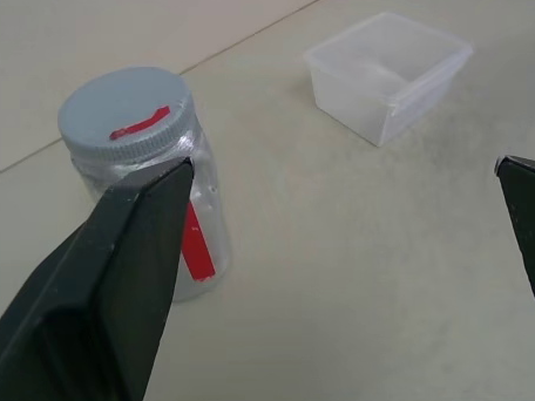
Please work out how wide the grey lid is. I need it in metres.
about 0.045 m
